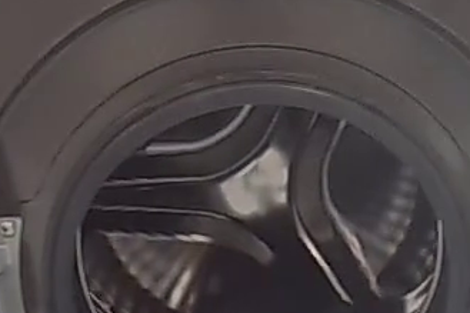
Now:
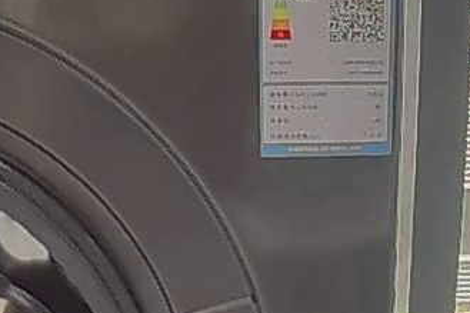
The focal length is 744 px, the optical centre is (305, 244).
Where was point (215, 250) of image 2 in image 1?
out of view
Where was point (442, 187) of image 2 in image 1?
out of view
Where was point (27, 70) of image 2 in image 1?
[416, 39]
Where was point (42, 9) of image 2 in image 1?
out of view
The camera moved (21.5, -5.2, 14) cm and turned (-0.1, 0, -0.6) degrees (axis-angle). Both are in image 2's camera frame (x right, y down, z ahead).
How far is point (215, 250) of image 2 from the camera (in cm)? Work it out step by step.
In image 1: out of view, so can't triangulate
Estimated depth ≈ 39.3 cm
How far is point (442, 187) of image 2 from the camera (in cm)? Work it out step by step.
In image 1: out of view, so can't triangulate
Estimated depth ≈ 93.2 cm
